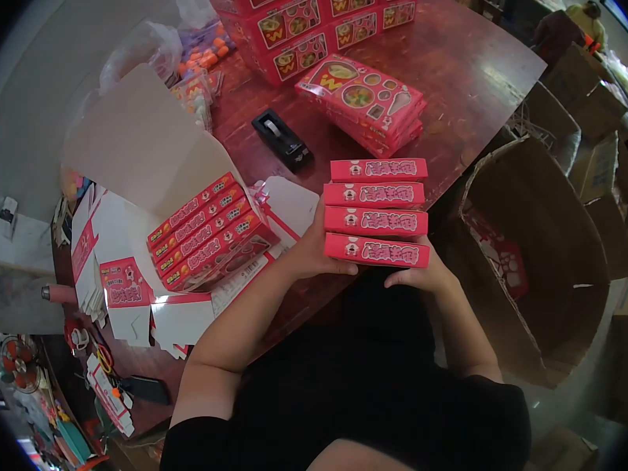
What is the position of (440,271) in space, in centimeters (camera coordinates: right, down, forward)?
(21.3, 6.1, 36.5)

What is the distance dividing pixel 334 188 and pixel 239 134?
419mm

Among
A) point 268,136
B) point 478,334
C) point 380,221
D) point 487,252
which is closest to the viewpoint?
point 380,221

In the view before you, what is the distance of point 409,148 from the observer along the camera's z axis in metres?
0.491

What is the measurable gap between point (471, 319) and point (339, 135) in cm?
48.1

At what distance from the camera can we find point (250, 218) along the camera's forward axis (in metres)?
0.363

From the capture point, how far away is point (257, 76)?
1.989 feet

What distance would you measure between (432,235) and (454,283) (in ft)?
0.756

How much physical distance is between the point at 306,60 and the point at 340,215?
54.5 cm

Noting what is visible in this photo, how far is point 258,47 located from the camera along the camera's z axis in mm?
438

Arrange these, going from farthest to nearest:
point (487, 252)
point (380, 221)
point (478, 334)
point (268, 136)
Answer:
point (487, 252)
point (268, 136)
point (478, 334)
point (380, 221)

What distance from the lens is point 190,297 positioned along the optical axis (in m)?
0.473

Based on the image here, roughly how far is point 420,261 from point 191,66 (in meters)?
0.933

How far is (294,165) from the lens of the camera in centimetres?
51.9

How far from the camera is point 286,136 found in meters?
0.481

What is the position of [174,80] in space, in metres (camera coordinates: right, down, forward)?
(-0.524, -0.565, 0.644)

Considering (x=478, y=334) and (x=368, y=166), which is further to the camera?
(x=478, y=334)

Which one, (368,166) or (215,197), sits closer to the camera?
(368,166)

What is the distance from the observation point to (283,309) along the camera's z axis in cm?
46.7

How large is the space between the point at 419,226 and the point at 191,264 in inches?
13.39

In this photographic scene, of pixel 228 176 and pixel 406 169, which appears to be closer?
pixel 406 169

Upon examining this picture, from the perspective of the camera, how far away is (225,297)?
46.4 centimetres

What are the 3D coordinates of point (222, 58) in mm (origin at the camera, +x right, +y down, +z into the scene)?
(-343, -641, 658)
